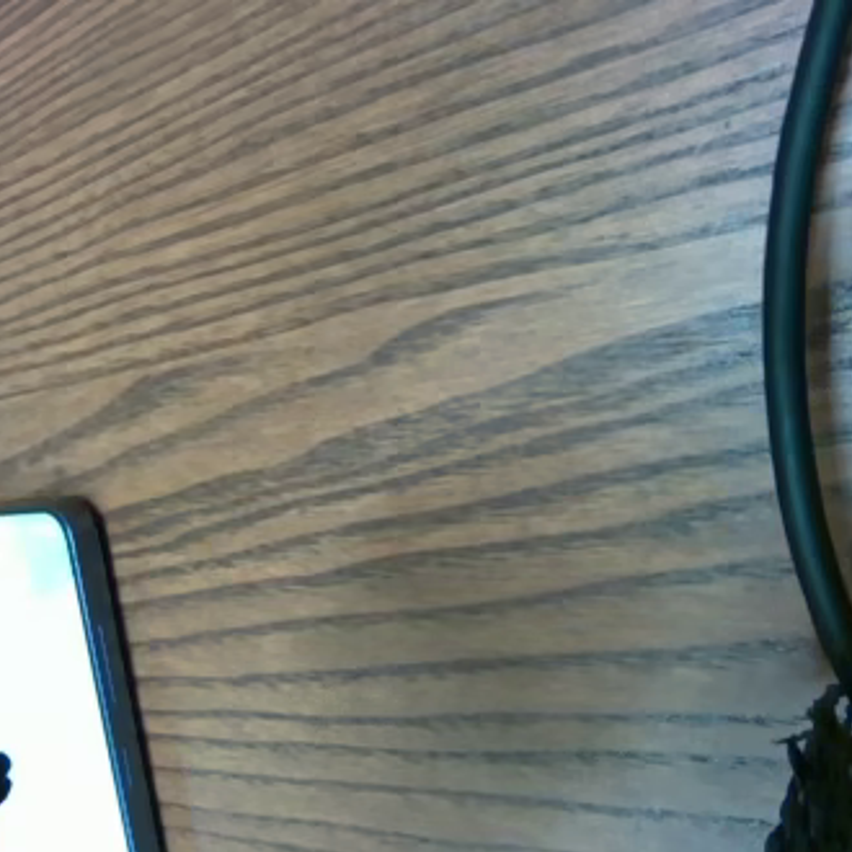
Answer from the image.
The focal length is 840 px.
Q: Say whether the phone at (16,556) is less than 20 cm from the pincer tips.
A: yes
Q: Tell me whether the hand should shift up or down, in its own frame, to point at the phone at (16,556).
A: down
